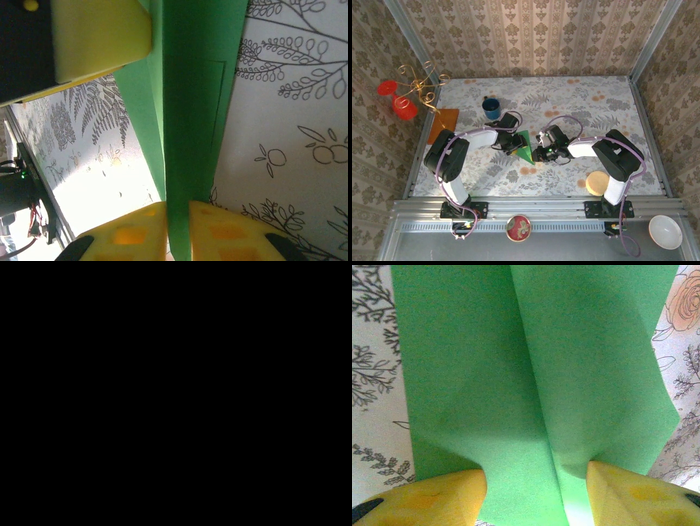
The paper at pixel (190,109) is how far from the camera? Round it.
8cm
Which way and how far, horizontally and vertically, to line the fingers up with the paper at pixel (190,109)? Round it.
right by 0cm, up by 4cm
